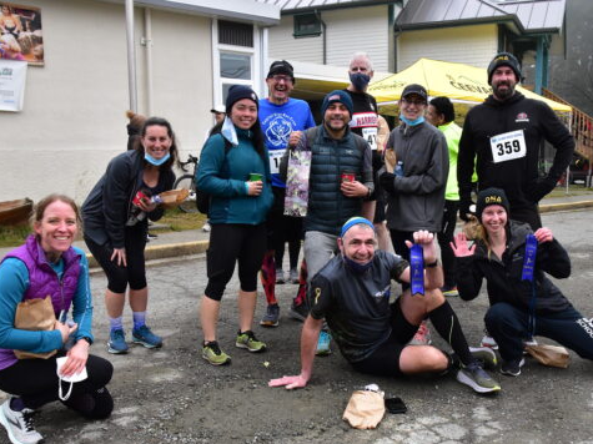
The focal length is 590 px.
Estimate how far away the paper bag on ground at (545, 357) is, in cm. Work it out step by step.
Opposite edges: (526, 351), (570, 358)
Physical span ~ 30.7 cm
Apparent span = sqrt((570 - 526)**2 + (358 - 351)**2) = 45 px
Distance from the camera = focal length * physical span / apparent span = 590 * 30.7 / 45 = 402.5 cm
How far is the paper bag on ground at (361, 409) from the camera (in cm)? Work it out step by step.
Opposite edges: (343, 411), (386, 411)
Physical span ~ 23.7 cm
Apparent span = 386 - 343 = 43 px
Distance from the camera = focal length * physical span / apparent span = 590 * 23.7 / 43 = 325.2 cm
